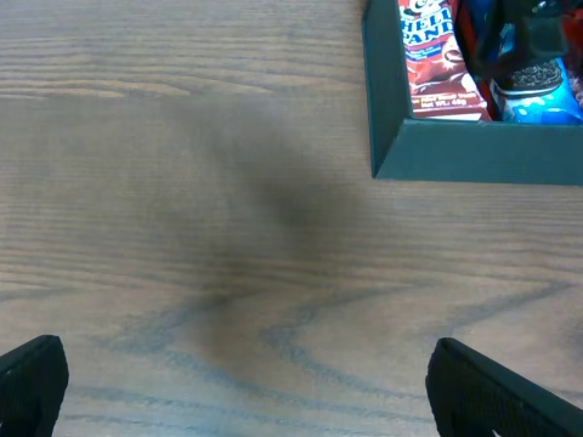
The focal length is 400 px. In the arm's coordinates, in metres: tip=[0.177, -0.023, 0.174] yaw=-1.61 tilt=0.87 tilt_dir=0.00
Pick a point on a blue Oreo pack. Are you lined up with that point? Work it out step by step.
Blue Oreo pack: at (533, 96)
Going straight down, the gripper lands at: (251, 380)
Gap right in the image ≈ 0.189 m
Gap up in the image ≈ 0.176 m
Image right, in the arm's axes = (cos(yaw), sin(yaw)) = (cos(-1.61), sin(-1.61)) = (-0.039, -0.999)
Image up, in the arm's axes = (-sin(yaw), cos(yaw)) = (0.999, -0.039)
Move = gap right × image right + gap up × image up = 0.189 × (-0.039, -0.999) + 0.176 × (0.999, -0.039) = (0.168, -0.196) m
Goal = tip + move = (0.177, -0.023) + (0.168, -0.196) = (0.345, -0.219) m
Length of the move = √(0.168² + (-0.196)²) = 0.258 m
Lined up (within 0.02 m)? 0.258 ≥ 0.02, so no
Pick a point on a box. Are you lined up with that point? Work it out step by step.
Box: at (425, 149)
Going straight down, the gripper lands at: (251, 380)
Gap right in the image ≈ 0.124 m
Gap up in the image ≈ 0.152 m
Image right, in the arm's axes = (cos(yaw), sin(yaw)) = (cos(-1.61), sin(-1.61)) = (-0.039, -0.999)
Image up, in the arm's axes = (-sin(yaw), cos(yaw)) = (0.999, -0.039)
Move = gap right × image right + gap up × image up = 0.124 × (-0.039, -0.999) + 0.152 × (0.999, -0.039) = (0.147, -0.130) m
Goal = tip + move = (0.177, -0.023) + (0.147, -0.130) = (0.324, -0.153) m
Length of the move = √(0.147² + (-0.130)²) = 0.196 m
Lined up (within 0.02 m)? 0.196 ≥ 0.02, so no
